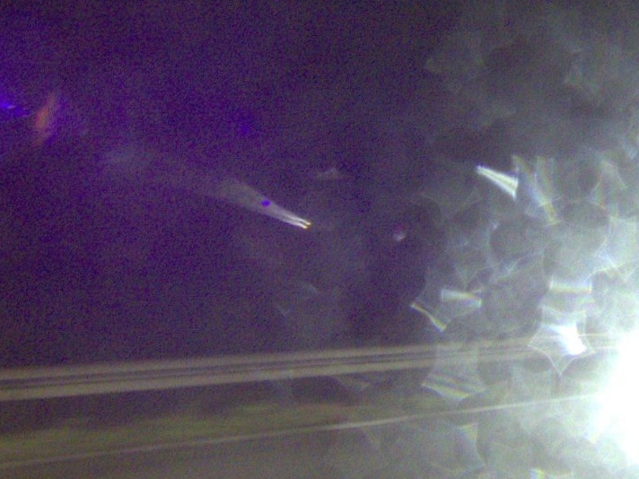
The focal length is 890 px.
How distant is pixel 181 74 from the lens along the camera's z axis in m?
28.7

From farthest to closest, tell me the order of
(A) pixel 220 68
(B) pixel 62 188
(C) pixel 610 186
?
(A) pixel 220 68 > (B) pixel 62 188 > (C) pixel 610 186

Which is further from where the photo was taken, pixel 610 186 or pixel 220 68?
pixel 220 68

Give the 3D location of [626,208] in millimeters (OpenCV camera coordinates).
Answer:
(7635, -753, 21311)

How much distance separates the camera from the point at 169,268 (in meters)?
16.0

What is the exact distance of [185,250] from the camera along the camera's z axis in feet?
60.8

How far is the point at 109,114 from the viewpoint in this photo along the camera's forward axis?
23.5m

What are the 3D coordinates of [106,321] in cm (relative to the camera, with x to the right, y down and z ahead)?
(-334, 128, 1497)

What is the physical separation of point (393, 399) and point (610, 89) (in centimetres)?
1834

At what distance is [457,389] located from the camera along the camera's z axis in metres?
11.5

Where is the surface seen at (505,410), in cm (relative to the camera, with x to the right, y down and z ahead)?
(240, 212, 1120)

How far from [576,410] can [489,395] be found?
195 centimetres

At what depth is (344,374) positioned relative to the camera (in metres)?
12.1

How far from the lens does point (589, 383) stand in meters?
12.2

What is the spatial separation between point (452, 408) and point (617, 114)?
1804 cm

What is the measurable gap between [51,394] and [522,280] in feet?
39.5

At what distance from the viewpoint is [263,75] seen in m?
27.9

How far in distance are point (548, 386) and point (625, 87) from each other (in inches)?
830

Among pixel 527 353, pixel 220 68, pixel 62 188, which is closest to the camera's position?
pixel 527 353

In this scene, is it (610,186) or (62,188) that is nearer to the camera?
(610,186)

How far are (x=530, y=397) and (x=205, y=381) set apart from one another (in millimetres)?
4203

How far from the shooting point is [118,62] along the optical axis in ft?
98.2
